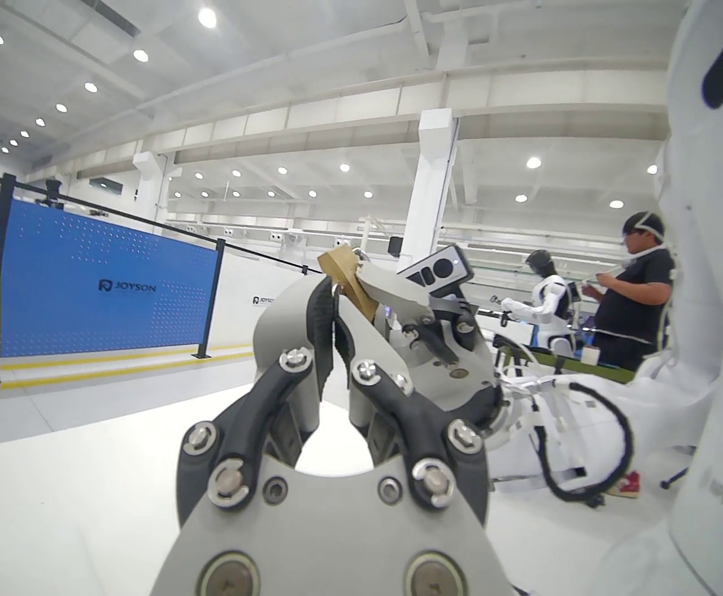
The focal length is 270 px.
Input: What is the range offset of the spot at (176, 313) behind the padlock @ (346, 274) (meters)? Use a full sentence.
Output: In this image, the spot at (176, 313) is behind the padlock @ (346, 274) by roughly 2.14 meters.
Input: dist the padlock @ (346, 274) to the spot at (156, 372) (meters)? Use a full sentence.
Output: The straight-line distance between the padlock @ (346, 274) and the spot at (156, 372) is 2.33 meters.
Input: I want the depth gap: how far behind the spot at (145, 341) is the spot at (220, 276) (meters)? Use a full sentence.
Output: Relative to the spot at (145, 341), the spot at (220, 276) is further back by 0.51 meters.
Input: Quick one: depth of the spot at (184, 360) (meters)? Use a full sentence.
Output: The spot at (184, 360) has a depth from the camera of 2.31 meters.
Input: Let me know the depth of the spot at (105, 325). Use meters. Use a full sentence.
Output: The camera sees the spot at (105, 325) at a depth of 1.82 meters.
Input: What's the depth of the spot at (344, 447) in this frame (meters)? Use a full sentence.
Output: The range from the camera to the spot at (344, 447) is 0.54 meters.
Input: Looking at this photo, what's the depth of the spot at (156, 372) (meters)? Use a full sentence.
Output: The distance between the lens and the spot at (156, 372) is 1.94 meters.
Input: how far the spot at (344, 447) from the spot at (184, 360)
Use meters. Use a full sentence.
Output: The direct distance between the spot at (344, 447) and the spot at (184, 360) works out to 2.25 meters.
